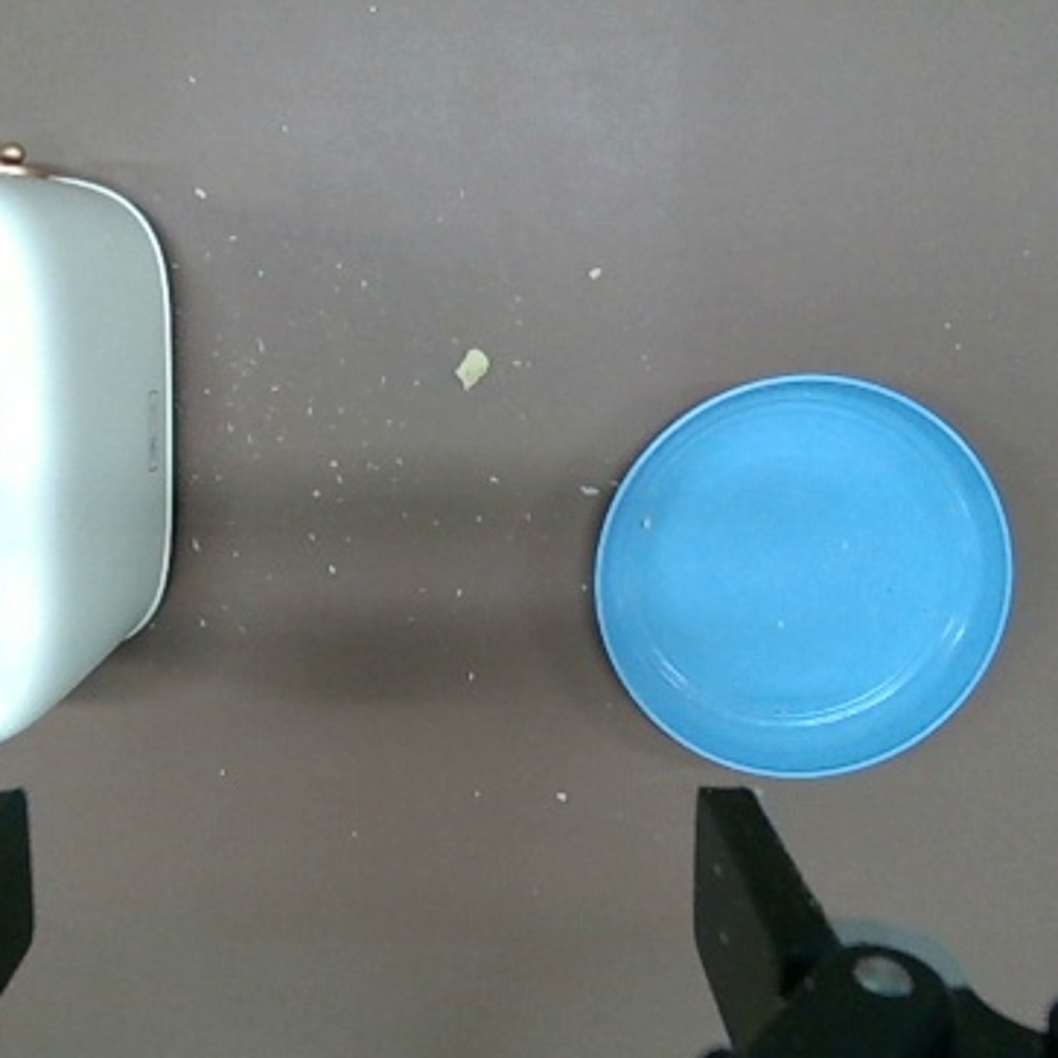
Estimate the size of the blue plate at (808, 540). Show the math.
Physical size ≈ 19.7 cm
Opposite edges: (596, 577), (1009, 577)
Size in the image = 1009 − 596 = 413 px
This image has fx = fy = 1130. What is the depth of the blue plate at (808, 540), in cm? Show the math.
Depth = focal length × physical size ÷ size in the image = 1130 × 19.7 ÷ 413 = 53.9 cm
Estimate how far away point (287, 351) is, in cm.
55.7
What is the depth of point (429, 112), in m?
0.541
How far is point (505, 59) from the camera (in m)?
0.537
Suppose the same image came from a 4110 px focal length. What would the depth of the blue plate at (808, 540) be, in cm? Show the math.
Depth = focal length × physical size ÷ size in the image = 4110 × 19.7 ÷ 413 = 196.0 cm
